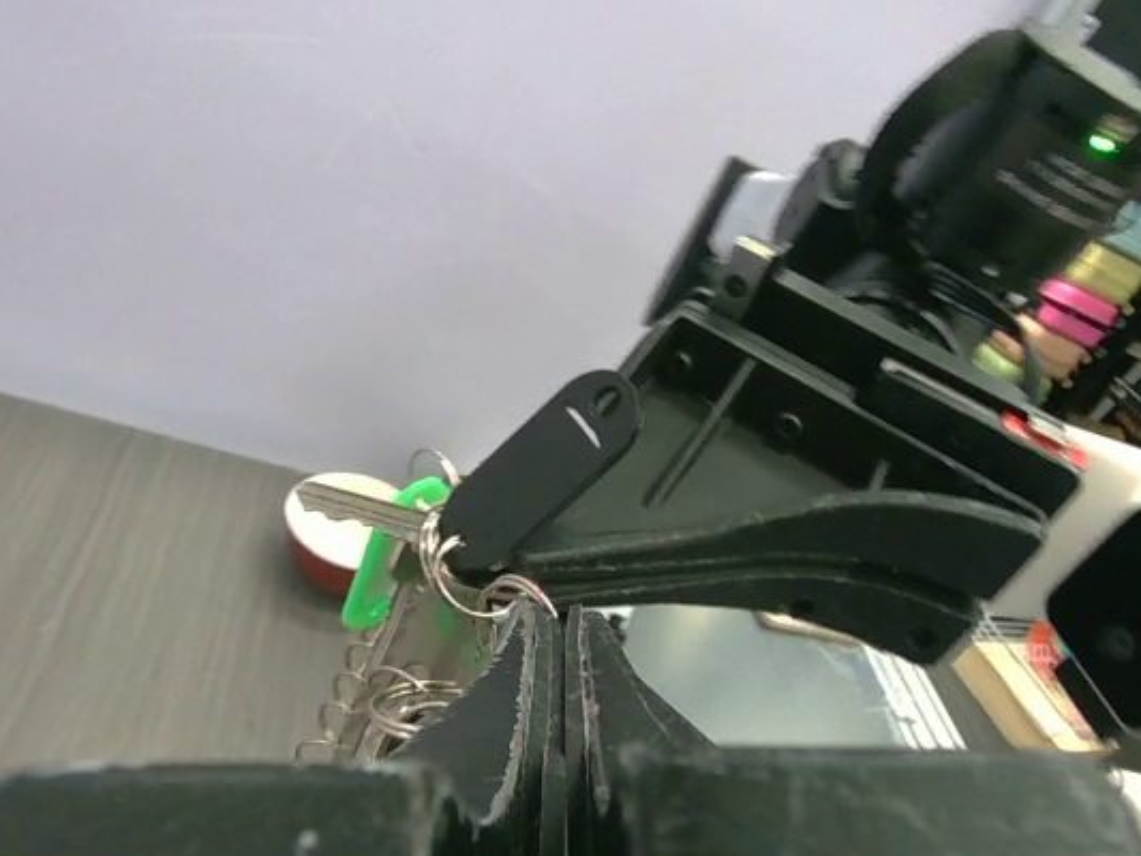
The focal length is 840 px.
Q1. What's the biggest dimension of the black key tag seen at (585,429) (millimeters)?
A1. Somewhere around 45 mm.

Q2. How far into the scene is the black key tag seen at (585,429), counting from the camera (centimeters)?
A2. Somewhere near 16.5 cm.

